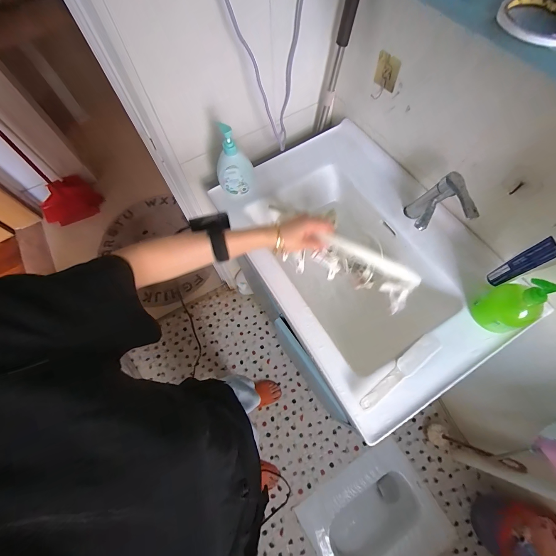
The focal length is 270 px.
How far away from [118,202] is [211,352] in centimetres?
138.7

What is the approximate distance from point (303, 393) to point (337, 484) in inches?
14.61

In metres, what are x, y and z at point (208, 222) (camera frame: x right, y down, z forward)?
(-0.120, -0.096, 0.467)

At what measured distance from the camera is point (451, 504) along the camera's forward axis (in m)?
1.084

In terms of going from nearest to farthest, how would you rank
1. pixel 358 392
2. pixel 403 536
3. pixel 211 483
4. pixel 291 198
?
pixel 211 483 → pixel 358 392 → pixel 291 198 → pixel 403 536

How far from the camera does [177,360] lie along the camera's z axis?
4.422ft

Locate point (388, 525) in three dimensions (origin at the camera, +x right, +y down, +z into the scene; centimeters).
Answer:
(45.9, 102.7, 112.7)

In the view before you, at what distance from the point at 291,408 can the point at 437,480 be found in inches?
25.85

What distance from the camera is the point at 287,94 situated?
2.330ft

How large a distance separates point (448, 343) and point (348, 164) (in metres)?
0.532

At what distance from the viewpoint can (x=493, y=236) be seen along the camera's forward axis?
1.919 feet

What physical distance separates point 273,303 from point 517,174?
1.105 metres

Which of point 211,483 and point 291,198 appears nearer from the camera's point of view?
point 211,483

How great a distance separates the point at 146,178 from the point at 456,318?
2172 millimetres

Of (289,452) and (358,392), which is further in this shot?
(289,452)

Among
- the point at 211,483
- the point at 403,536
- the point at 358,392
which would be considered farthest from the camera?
the point at 403,536

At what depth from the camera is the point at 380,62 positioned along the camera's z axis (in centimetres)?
62.0

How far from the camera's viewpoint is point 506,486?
1.075 meters

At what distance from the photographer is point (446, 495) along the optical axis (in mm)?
1104

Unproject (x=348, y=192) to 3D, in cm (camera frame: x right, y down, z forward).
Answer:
(20.9, -25.4, 80.3)

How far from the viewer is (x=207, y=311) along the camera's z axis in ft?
4.740

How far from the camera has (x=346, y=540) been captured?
1063 mm

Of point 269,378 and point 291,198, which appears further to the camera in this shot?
point 269,378
